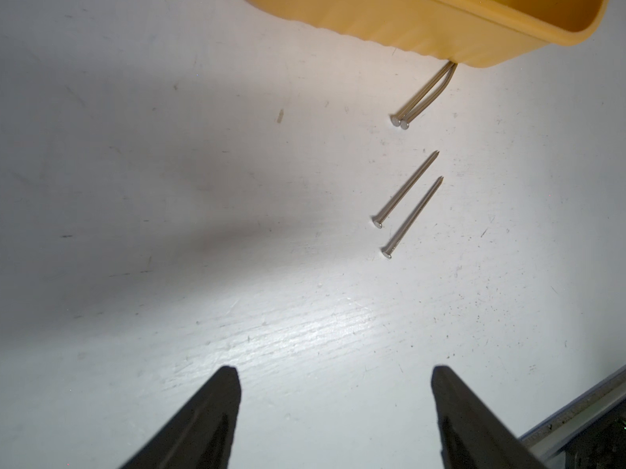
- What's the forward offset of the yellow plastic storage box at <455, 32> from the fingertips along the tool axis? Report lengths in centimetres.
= 11.8
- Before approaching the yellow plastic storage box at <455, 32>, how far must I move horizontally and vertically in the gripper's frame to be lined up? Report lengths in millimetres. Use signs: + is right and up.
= (66, 112)
